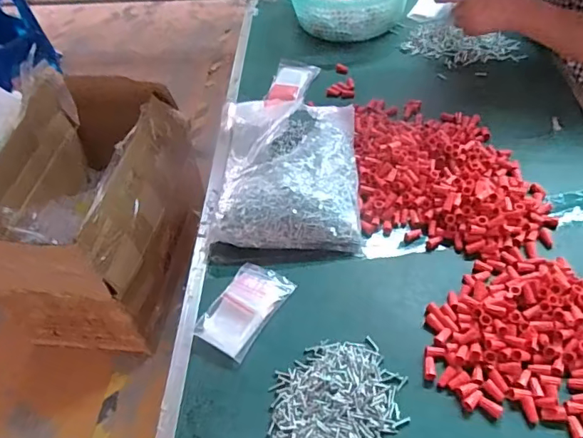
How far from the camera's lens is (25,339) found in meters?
1.44

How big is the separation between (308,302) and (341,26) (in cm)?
58.8

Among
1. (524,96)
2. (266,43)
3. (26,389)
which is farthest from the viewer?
(26,389)

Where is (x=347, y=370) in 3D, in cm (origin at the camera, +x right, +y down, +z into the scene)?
(5.9, 15.9, 52.1)

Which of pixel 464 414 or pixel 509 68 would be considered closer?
pixel 464 414

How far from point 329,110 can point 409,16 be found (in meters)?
0.41

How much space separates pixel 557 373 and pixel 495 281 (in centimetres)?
11.8

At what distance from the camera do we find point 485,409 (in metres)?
0.49

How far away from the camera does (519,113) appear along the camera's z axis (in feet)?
2.63

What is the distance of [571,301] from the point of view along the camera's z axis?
0.55 metres

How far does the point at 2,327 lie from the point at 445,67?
140.7 cm

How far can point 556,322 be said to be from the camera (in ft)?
1.74

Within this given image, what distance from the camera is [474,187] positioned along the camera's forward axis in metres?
0.65

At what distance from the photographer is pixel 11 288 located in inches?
47.65

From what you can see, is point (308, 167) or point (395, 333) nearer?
point (395, 333)

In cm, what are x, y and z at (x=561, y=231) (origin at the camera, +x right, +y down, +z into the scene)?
(34.5, 1.6, 63.0)

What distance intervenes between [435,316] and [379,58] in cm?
56.2

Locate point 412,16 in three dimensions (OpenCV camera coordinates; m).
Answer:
(0.249, -0.419, 1.022)

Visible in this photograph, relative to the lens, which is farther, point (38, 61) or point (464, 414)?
point (38, 61)

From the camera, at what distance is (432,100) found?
853 millimetres

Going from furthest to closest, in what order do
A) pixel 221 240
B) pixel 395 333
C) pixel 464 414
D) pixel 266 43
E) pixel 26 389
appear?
pixel 26 389, pixel 266 43, pixel 221 240, pixel 395 333, pixel 464 414

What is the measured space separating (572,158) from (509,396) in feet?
1.33

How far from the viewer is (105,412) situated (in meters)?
1.29
